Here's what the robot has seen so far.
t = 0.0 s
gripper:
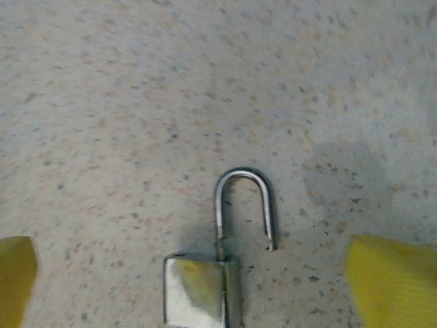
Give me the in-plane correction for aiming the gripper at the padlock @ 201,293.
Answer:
0.5cm right and 3.9cm down
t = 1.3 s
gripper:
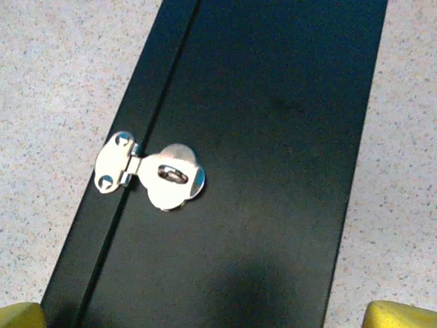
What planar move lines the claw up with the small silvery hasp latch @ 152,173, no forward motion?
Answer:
1.7cm left and 3.3cm up
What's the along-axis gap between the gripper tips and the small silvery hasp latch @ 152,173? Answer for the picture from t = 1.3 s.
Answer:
approx. 3.1cm
